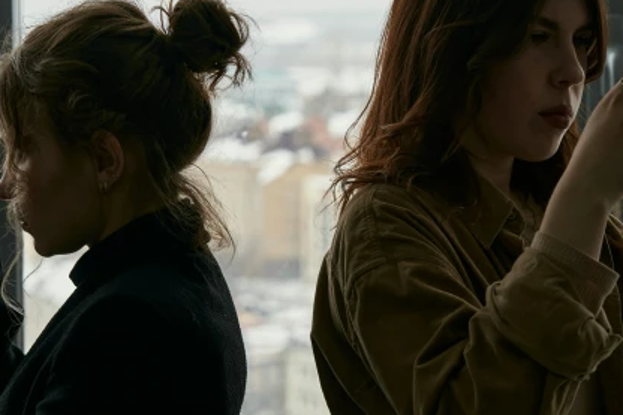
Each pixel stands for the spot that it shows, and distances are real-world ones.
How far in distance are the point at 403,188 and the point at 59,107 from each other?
326 mm

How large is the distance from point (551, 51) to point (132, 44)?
1.27ft

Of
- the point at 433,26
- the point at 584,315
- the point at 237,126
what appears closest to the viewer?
the point at 584,315

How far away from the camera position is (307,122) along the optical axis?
1.73 metres

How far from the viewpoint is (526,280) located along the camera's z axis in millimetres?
902

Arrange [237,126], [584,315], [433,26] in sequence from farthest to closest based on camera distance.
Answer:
1. [237,126]
2. [433,26]
3. [584,315]

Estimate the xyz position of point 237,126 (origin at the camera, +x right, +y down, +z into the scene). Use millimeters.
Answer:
(-106, -116, 1711)

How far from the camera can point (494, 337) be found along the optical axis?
0.90 metres

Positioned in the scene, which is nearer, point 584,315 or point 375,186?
point 584,315

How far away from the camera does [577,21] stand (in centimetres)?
105

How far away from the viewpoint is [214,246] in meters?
1.26

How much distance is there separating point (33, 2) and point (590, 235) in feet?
3.33

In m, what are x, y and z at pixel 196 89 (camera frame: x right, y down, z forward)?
(-0.11, -0.11, 1.15)

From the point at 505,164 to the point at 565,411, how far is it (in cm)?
28

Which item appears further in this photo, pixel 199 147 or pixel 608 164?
pixel 199 147

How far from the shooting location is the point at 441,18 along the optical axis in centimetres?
104

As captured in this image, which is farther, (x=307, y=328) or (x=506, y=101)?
(x=307, y=328)

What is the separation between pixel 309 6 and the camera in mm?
1714

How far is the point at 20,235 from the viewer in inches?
59.0

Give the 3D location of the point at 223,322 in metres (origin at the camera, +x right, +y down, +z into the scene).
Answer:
(-0.08, 0.10, 1.08)

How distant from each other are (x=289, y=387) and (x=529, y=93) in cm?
82

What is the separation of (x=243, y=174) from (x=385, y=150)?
67 centimetres

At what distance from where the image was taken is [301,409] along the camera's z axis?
1.74 metres
